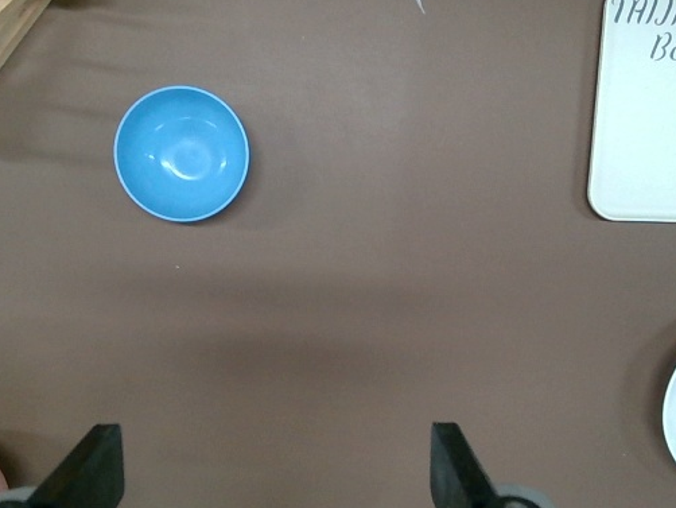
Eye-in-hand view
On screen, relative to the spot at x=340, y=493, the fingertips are higher.
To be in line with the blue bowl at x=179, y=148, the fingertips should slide 13.1 centimetres left.
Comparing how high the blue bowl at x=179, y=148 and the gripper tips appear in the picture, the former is higher.
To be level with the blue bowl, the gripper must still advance 40.3 centimetres.
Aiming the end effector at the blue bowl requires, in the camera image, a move up.
